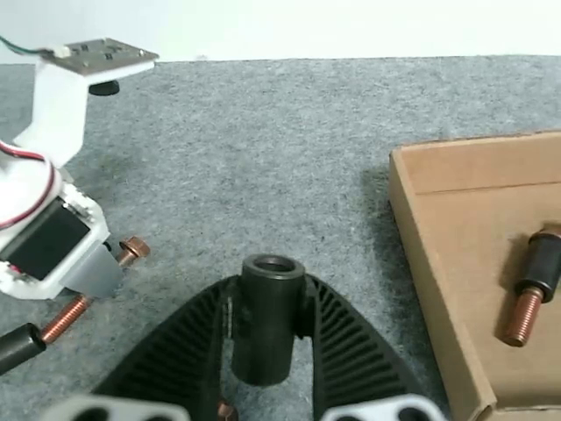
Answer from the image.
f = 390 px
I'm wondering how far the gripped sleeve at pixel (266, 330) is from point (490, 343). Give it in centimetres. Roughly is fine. Approx. 13 cm
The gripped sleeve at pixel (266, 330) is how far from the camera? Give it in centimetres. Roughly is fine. Approx. 12 cm
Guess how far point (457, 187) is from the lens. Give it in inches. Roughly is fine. Approx. 10 in
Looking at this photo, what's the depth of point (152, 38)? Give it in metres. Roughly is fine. Approx. 0.44 m
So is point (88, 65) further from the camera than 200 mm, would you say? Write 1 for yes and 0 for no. 0
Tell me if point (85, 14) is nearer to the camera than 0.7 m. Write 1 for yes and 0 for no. 1
